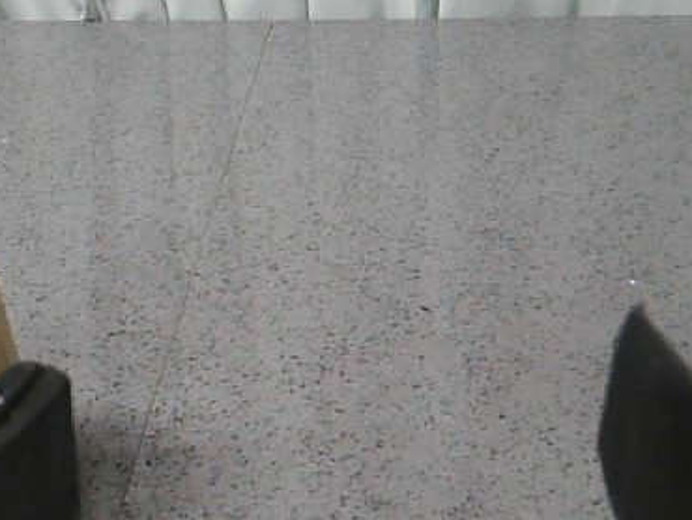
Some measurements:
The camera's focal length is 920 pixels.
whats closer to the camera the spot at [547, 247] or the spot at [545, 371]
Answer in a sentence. Looking at the spot at [547, 247] and the spot at [545, 371], what sits nearer the lens is the spot at [545, 371].
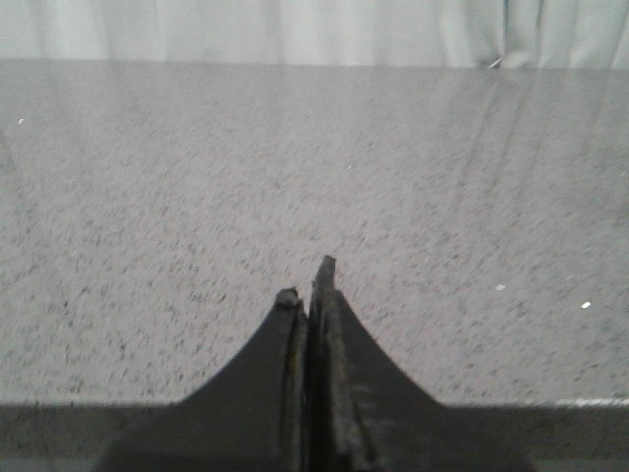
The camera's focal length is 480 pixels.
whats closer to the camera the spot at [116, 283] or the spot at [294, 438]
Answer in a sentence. Looking at the spot at [116, 283] and the spot at [294, 438], what sits nearer the lens is the spot at [294, 438].
